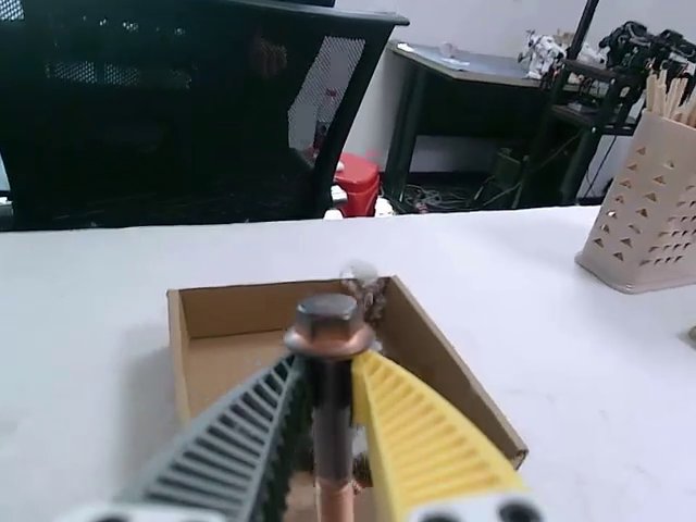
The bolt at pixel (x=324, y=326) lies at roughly four inches from the camera.
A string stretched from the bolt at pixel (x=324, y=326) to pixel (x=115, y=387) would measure ten inches.
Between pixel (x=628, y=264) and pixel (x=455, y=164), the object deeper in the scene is pixel (x=455, y=164).
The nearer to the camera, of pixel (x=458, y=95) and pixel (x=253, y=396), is pixel (x=253, y=396).
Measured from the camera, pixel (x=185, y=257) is eighteen inches away.
